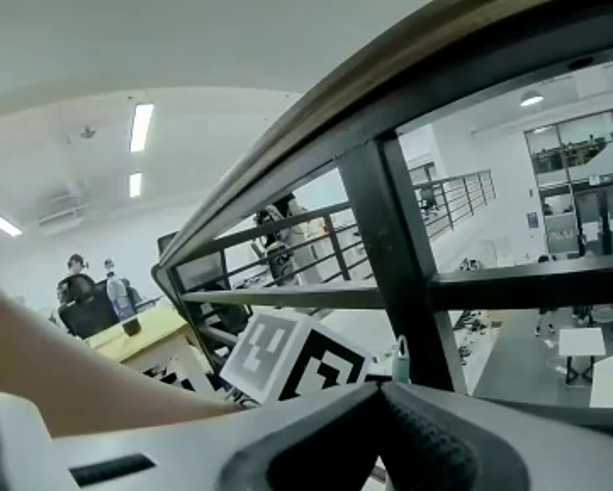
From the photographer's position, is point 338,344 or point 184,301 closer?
point 338,344

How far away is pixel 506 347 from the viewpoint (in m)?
3.578

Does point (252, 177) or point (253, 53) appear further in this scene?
point (253, 53)

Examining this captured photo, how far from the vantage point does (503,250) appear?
4.950m

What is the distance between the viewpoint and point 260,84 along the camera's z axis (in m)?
2.059

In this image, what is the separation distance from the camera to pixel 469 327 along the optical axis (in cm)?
354.6

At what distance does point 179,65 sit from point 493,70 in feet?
7.369

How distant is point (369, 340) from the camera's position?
2057mm

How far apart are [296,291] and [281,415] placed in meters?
0.347

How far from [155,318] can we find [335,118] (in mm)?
1083

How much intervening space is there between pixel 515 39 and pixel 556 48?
0.027 m

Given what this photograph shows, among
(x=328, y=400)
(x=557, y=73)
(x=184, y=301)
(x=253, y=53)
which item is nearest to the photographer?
(x=328, y=400)

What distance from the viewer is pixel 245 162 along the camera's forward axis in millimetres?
388

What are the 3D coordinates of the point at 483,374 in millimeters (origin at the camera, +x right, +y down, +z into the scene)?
(2956, 2285, 3434)

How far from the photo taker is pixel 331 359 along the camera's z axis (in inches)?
6.53

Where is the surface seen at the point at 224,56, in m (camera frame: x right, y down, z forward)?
(-0.718, -1.477, 1.861)

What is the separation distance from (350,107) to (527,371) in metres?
4.887

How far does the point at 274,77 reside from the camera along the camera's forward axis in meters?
2.108

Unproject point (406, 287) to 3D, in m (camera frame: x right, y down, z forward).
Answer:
(0.100, 0.043, 0.245)

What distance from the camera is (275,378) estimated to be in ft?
0.486

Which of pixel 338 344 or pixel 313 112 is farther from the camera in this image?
pixel 313 112

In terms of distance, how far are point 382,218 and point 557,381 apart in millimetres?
4682

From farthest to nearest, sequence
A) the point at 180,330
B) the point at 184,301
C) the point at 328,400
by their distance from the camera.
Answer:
1. the point at 184,301
2. the point at 180,330
3. the point at 328,400
